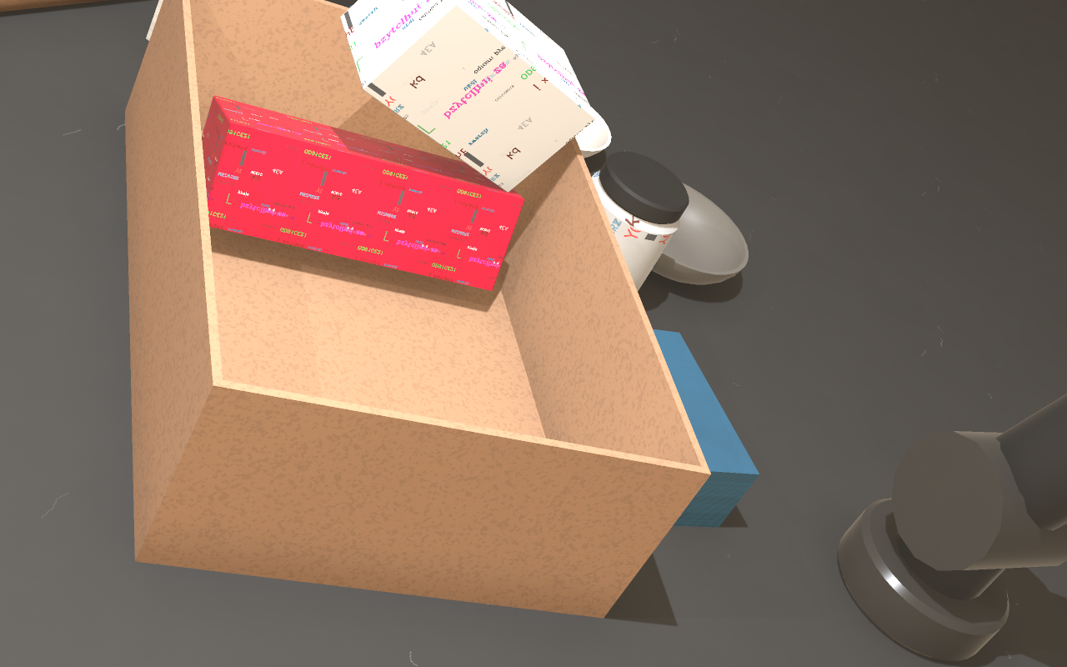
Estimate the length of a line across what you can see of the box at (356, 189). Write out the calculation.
Actual size ≈ 8.1 cm
Endpoints: (339, 255), (371, 137)
Size in pixels = √((371 − 339)² + (255 − 137)²) = 122 px
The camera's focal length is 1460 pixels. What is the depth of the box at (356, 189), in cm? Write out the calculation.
Depth = focal length × actual size ÷ size in pixels = 1460 × 8.1 ÷ 122 = 96.9 cm
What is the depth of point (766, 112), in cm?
145.2
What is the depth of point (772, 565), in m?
0.910
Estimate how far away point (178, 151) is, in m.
0.785
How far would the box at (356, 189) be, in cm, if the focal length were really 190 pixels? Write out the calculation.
Depth = focal length × actual size ÷ size in pixels = 190 × 8.1 ÷ 122 = 12.6 cm
